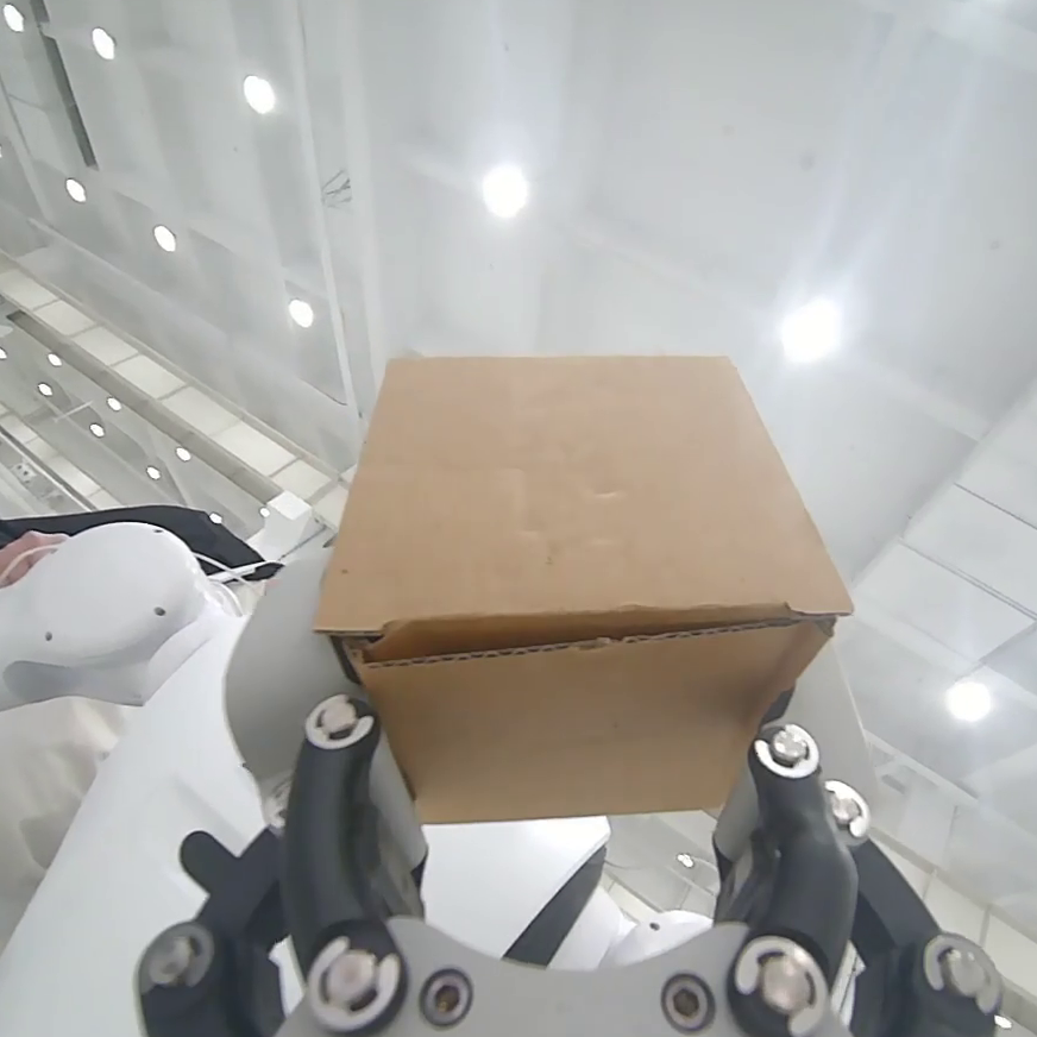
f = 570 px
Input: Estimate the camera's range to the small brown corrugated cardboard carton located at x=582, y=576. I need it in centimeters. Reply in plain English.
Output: The estimated depth of the small brown corrugated cardboard carton located at x=582, y=576 from the camera is 8.7 centimeters.
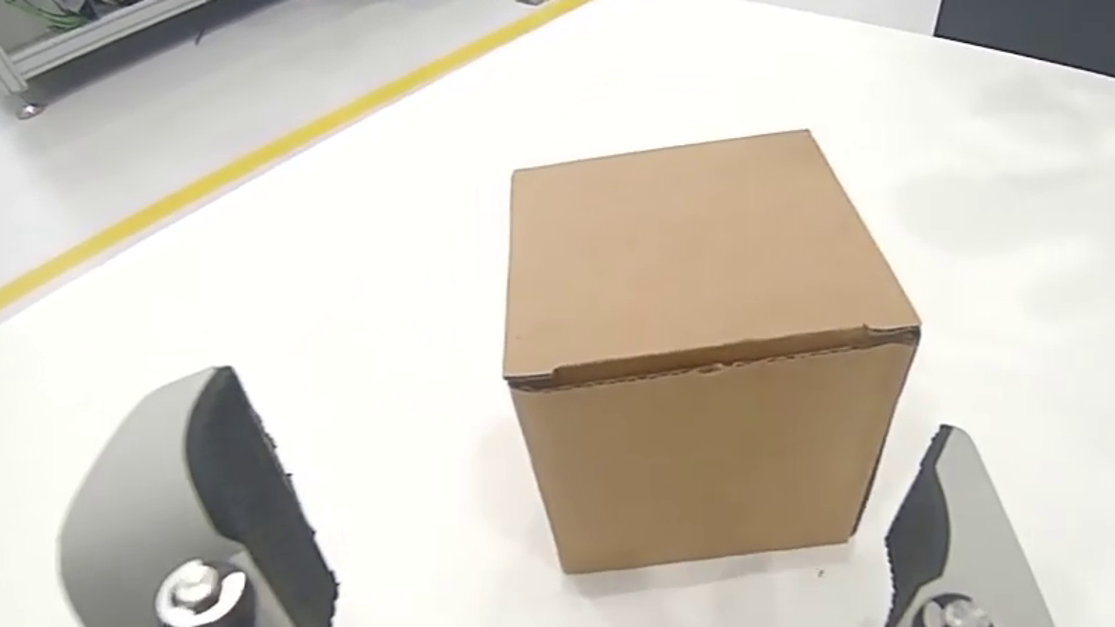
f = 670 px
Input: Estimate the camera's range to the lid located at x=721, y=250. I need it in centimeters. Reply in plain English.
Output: The estimated depth of the lid located at x=721, y=250 from the camera is 14.6 centimeters.
